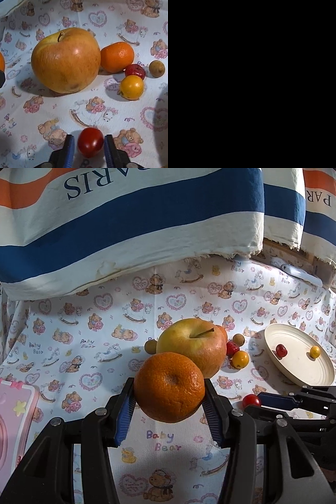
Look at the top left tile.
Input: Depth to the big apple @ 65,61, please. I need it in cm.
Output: 13.5
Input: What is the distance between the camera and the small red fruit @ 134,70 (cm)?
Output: 16.7
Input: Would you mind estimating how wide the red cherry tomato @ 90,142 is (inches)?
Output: 1.0
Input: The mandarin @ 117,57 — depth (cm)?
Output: 17.3
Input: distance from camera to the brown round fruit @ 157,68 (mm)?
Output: 171
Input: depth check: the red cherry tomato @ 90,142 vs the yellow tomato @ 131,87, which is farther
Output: yellow tomato
